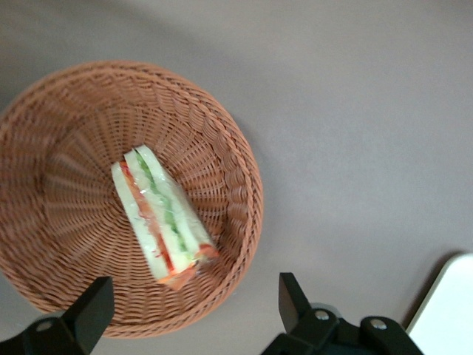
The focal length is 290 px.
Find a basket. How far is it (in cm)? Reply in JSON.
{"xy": [66, 232], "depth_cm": 33.7}
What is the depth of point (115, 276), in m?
0.349
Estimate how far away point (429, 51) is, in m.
0.335
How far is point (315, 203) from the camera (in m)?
0.356
